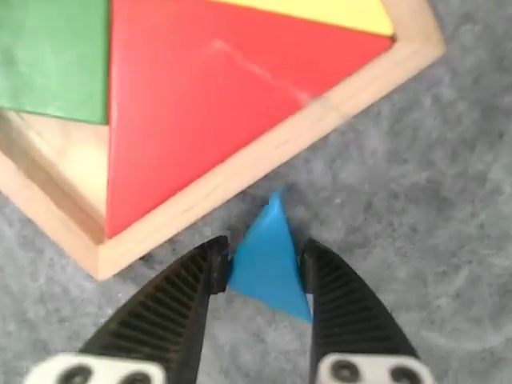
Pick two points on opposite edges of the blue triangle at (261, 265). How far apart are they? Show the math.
Physical size ≈ 2.1 cm
Edge pixels: (232, 273), (295, 256)
Size in pixels = √((295 − 232)² + (273 − 256)²) = 65 px
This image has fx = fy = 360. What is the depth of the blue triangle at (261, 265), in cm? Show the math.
Distance = focal length × physical size / size in pixels = 360 × 2.1 / 65 = 11.6 cm
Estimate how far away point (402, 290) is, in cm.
13.3
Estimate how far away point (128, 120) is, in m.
0.10
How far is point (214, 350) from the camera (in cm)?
14.0
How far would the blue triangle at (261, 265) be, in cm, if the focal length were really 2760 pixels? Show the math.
Distance = focal length × physical size / size in pixels = 2760 × 2.1 / 65 = 89.2 cm
